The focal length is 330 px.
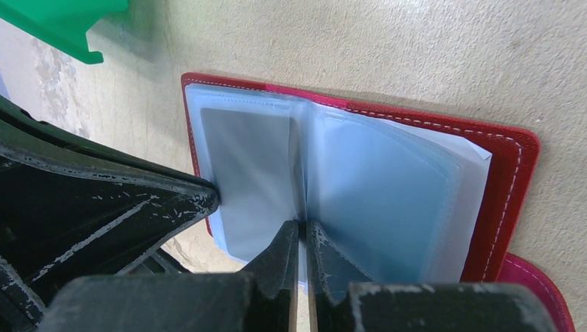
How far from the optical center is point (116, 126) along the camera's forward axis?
26.2 cm

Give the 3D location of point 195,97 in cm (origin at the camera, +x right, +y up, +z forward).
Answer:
(-4.5, 3.2, 15.4)

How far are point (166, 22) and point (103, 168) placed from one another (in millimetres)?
90

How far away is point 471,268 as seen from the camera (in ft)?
0.345

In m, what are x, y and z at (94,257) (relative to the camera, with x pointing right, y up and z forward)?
(-0.080, -0.037, 0.134)

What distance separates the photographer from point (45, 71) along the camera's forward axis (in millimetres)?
320

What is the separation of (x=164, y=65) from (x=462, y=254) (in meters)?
0.176

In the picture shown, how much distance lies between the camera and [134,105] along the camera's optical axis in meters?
0.229

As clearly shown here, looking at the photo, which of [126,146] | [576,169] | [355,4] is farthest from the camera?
[126,146]

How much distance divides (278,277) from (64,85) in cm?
31.5

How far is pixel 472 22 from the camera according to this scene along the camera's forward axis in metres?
0.087

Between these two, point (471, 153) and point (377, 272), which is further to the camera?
point (377, 272)

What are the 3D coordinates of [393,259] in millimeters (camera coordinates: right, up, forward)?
(38, -35, 121)

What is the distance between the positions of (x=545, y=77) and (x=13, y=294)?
0.567ft

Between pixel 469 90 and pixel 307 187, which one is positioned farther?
pixel 307 187

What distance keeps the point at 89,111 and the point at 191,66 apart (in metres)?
0.166

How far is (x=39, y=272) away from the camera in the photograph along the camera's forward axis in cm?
11.6

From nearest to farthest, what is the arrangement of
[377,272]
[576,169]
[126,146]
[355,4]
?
[576,169]
[355,4]
[377,272]
[126,146]

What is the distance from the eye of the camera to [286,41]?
0.422 ft

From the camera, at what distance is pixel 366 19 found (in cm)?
10.5

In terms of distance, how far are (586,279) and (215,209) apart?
14.9 cm

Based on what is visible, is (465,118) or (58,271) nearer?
(465,118)

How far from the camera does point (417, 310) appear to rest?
0.030 meters
